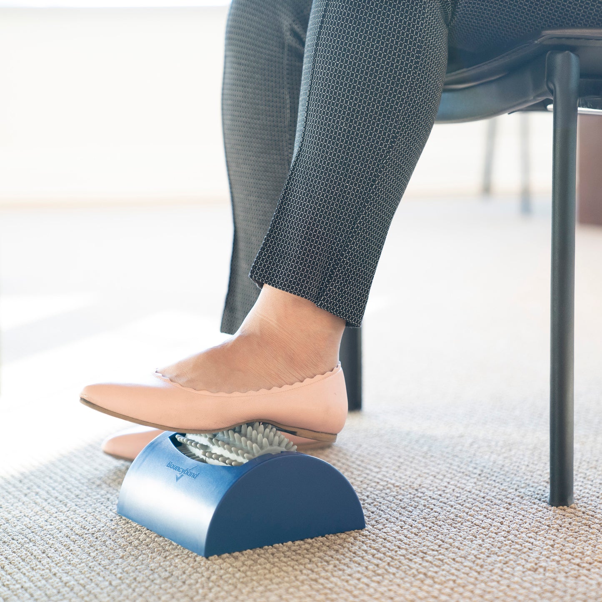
i need the depth for the black chair leg at (564, 276)
Give it in cm. Roughly is fine. Write numbers in words.
One hundred three centimetres

what depth is the pink ballet flat at (227, 408) at
Give it in cm. Roughly is fine. Write numbers in words.
Ninety-eight centimetres

Compared with the gray spiked roller at (235, 445), is the spot at (270, 188) farther from the camera? True or false?
True

how far apart the textured massage roller at (236, 490) and the pink ballet flat at (227, 408)
Give it in cm. Roughly is fine. Write numbers in words.
Eight centimetres

I wonder if the textured massage roller at (236, 490) is further away from the camera than the spot at (601, 86). True or false?
False

If you measured straight from the shoe sole at (278, 426) to the black chair leg at (564, 276) with a ruler, what would you get? Give it in cm. Roughly is fine. Write numbers in words.
Thirty-one centimetres

How far is it from the gray spiked roller at (235, 445) over to the spot at (568, 161)? Give it in cm. Roughly is fine. Write numbers in words.
Forty-two centimetres

